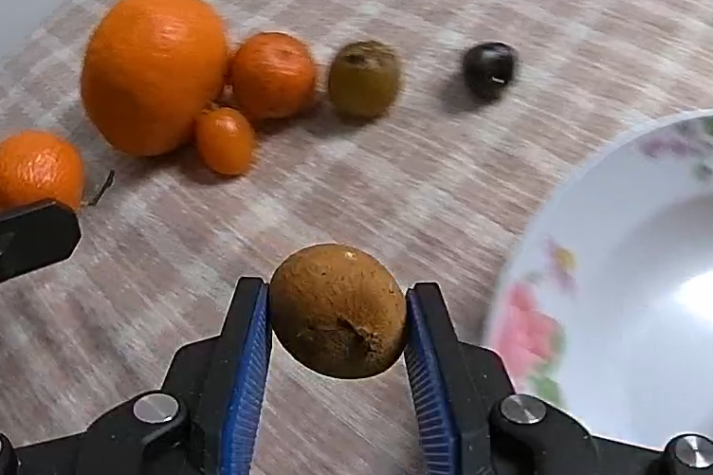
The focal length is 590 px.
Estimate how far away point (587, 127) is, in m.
0.221
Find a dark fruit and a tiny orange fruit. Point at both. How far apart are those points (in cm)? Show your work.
Dark fruit: pixel (489, 69), depth ~ 23.2 cm
Tiny orange fruit: pixel (226, 140), depth ~ 23.9 cm
Gap in the image plane ~ 11.2 cm
Depth gap = 23.9 - 23.2 = 0.7 cm
Straight-line distance = sqrt(gap in the image plane**2 + depth gap**2) = sqrt(11.2**2 + 0.7**2) = 11.2 cm
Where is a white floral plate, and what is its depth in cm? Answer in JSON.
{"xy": [707, 235], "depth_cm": 16.7}
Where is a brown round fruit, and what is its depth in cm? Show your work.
Location: (339, 322)
Edges: (270, 311), (406, 311)
Apparent size = 406 - 270 = 136 px
Real size ~ 2.7 cm
Depth = focal length * real size / apparent size = 590 * 2.7 / 136 = 11.7 cm
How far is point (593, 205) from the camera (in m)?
0.169
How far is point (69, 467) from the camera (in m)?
0.069
